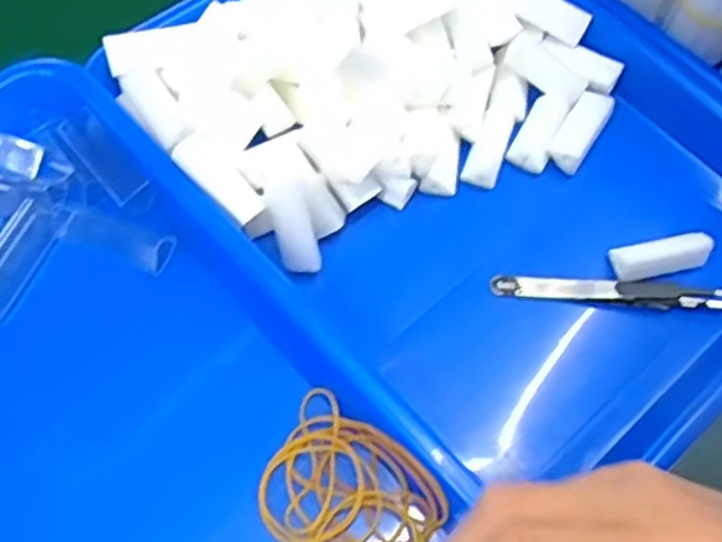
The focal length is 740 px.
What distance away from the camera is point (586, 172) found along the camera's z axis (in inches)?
15.49

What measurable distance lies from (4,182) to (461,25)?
9.44 inches

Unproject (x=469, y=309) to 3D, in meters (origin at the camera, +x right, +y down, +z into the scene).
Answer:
(0.052, 0.019, 0.355)

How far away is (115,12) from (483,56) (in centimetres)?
107.3

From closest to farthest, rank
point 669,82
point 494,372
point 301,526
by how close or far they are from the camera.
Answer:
point 301,526
point 494,372
point 669,82

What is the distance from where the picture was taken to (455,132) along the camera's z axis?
387 millimetres

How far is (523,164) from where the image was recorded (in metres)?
0.388

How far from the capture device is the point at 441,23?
39.1 cm

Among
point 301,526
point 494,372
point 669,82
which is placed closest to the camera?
point 301,526

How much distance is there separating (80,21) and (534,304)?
1.167 m

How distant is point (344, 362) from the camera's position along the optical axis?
31.1 cm

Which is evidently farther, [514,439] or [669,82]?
[669,82]

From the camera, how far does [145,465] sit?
33.0 centimetres

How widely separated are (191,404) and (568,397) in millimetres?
173

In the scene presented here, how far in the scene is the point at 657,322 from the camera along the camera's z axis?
35.1 centimetres

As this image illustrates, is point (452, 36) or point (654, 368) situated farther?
point (452, 36)

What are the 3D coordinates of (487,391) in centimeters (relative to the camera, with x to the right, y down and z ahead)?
(5.8, 5.6, 33.8)

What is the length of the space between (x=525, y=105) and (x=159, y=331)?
0.223 m

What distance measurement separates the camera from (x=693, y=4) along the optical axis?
390 mm

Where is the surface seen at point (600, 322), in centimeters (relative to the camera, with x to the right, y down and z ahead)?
(11.5, 2.5, 34.9)

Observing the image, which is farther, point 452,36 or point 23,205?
point 452,36

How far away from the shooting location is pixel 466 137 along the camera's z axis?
389 millimetres

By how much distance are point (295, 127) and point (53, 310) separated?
5.56 inches
